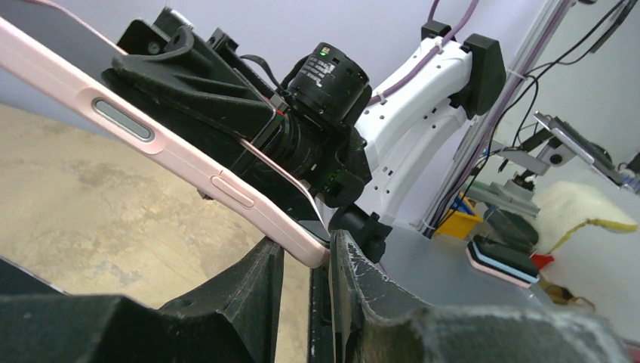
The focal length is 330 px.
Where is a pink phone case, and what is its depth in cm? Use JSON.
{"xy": [27, 58], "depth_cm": 8.8}
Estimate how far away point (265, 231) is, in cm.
12.6
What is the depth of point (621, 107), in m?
2.288
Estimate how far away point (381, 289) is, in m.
0.081
